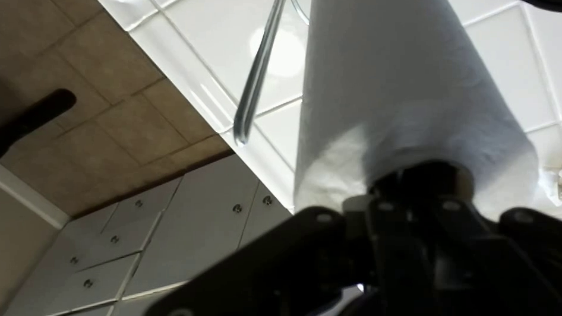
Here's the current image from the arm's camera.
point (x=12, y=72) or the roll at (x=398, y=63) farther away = point (x=12, y=72)
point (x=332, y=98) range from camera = 15.9 cm
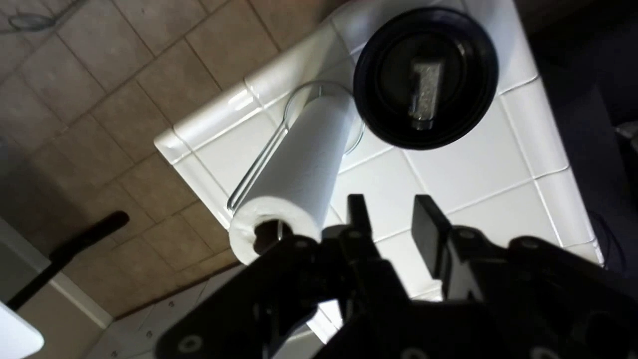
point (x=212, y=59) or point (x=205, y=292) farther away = point (x=205, y=292)
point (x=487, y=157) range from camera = 55.7 cm
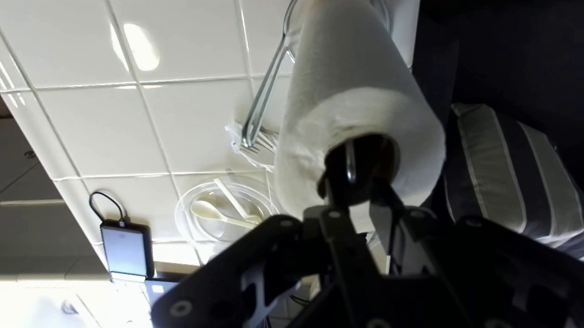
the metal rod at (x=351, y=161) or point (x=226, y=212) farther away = point (x=226, y=212)
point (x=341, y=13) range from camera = 24.2 cm
